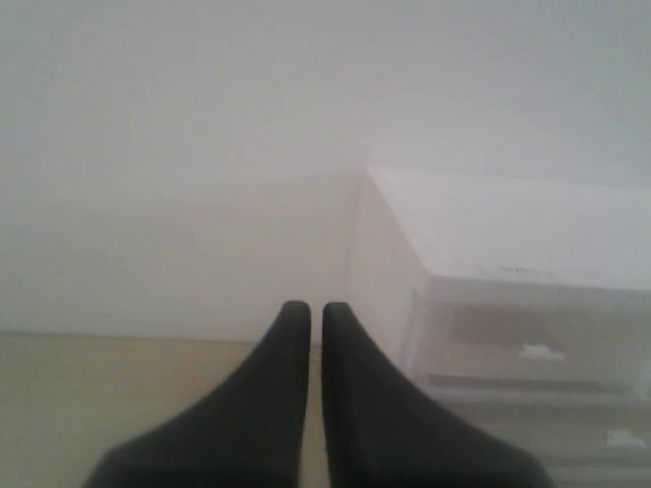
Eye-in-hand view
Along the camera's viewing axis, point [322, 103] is 50.5 centimeters out.
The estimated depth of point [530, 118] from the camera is 52.6 centimeters.
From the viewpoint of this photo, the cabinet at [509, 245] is 37.3 centimeters away.
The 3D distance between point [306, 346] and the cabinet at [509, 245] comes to 31.5 centimeters.
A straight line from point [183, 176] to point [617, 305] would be 40.3 centimeters long.
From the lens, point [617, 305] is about 33.5 centimeters away.
